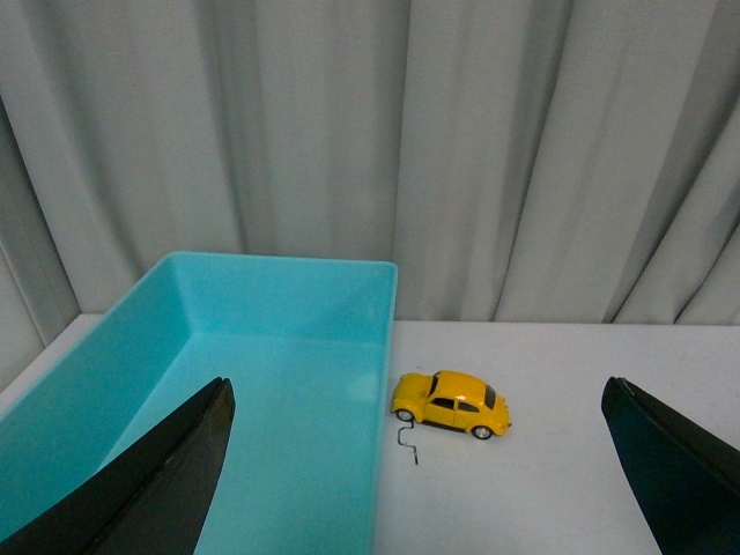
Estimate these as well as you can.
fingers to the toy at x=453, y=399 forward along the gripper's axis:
215mm
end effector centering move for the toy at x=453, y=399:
Right by 63mm and down by 213mm
